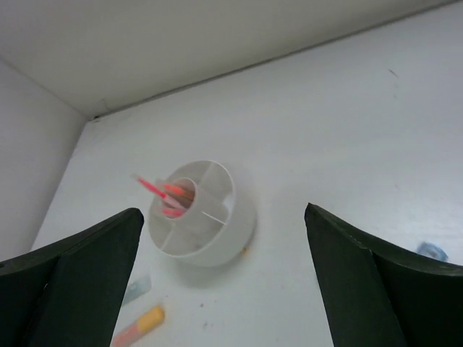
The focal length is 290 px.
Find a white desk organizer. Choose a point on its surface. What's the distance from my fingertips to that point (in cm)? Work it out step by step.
Where the fingertips would meet: at (222, 212), depth ~ 14.9 cm
White desk organizer: at (222, 231), depth ~ 35.6 cm
Forward = object depth - fingertip depth = 35.6 - 14.9 = 20.7 cm
Right of the fingertips ~ -0.8 cm
Down from the fingertips ~ 5.1 cm
Total distance = sqrt(forward**2 + right**2 + down**2) = sqrt(20.7**2 + (-0.8)**2 + 5.1**2) = 21.3 cm
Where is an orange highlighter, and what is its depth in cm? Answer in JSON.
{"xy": [153, 318], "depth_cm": 43.3}
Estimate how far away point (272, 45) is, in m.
0.602
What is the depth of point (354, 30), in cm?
54.8
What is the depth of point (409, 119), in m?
0.409
